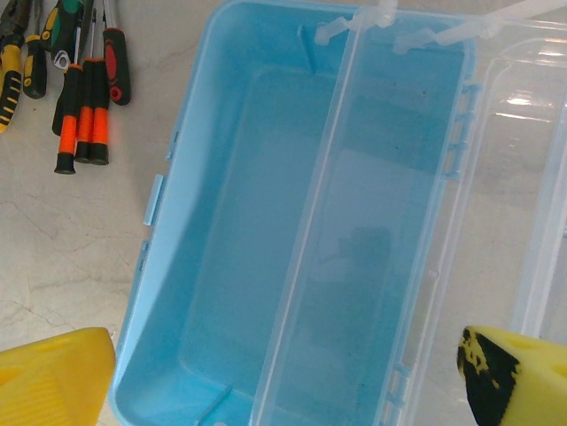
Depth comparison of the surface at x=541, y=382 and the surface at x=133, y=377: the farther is the surface at x=133, y=377.
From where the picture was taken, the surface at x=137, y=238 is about 0.29 metres away.
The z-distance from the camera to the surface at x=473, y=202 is 0.23 metres.
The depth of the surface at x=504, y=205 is 0.23 metres.
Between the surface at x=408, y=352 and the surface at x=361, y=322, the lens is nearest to the surface at x=408, y=352.
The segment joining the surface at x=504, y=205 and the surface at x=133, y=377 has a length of 0.26 metres.
